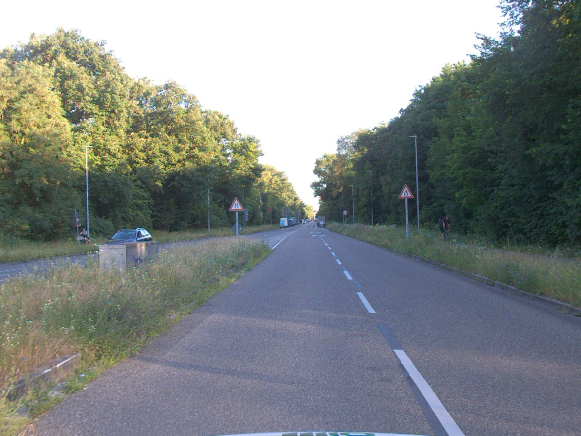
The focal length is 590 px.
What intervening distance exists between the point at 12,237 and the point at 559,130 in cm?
3740

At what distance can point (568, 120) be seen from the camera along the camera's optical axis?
21.0 m

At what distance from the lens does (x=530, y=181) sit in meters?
27.3

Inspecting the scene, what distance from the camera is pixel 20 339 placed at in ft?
17.5

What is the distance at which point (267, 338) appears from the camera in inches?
308

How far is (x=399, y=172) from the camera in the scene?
189 ft

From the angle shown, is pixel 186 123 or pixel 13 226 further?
pixel 186 123

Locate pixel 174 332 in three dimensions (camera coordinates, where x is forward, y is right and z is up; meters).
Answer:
(8.16, -1.61, -1.52)

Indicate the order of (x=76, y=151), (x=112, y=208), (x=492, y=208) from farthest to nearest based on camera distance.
(x=112, y=208) → (x=76, y=151) → (x=492, y=208)

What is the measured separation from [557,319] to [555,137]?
1683 cm

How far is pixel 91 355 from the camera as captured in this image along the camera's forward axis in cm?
642

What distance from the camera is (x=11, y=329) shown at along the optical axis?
5427mm

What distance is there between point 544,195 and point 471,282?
1264 cm

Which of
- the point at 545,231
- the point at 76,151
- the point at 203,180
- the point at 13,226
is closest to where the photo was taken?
the point at 545,231

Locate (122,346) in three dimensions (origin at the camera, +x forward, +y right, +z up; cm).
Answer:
(640, -182, -133)

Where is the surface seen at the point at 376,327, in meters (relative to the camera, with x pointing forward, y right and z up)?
(8.80, 1.29, -1.56)

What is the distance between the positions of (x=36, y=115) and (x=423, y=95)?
34453 mm

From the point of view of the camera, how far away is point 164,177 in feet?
220

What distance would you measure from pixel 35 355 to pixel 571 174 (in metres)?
21.4

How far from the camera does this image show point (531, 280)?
12644mm

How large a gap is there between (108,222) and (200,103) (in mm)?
23727

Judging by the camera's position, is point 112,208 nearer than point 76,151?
No
